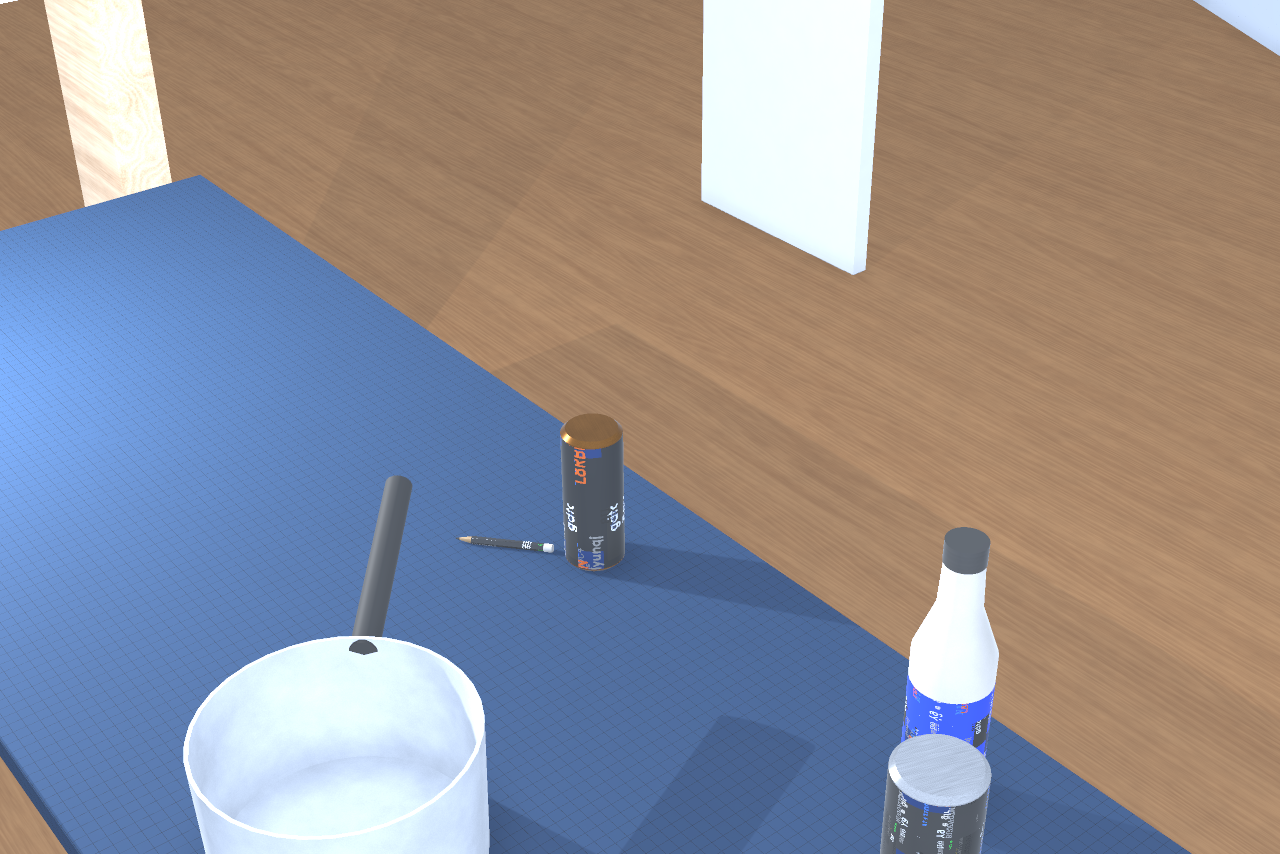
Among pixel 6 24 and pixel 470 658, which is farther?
pixel 6 24

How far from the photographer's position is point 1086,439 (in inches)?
124.05

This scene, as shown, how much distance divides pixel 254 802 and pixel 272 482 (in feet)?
1.413

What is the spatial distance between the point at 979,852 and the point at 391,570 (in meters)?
0.474

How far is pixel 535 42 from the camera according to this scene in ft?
16.540

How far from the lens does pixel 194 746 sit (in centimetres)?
114.1

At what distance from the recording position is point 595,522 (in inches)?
56.76

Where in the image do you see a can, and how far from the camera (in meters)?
(593, 491), 1.425 meters

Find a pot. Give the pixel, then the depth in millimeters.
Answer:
(344, 739), 1263 millimeters

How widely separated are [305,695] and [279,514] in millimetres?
350

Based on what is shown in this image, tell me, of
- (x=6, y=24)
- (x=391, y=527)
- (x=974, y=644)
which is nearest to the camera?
(x=974, y=644)

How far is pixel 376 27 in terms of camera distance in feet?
16.960

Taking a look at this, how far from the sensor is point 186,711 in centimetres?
132.4

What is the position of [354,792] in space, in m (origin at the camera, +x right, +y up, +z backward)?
(-0.210, -0.268, -1.241)

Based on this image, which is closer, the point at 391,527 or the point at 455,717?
the point at 455,717

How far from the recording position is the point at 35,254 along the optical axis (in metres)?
2.016

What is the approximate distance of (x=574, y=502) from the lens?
1.437 meters

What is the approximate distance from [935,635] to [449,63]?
13.153 feet

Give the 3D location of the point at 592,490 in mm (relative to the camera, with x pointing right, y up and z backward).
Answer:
(-40, -54, -1424)
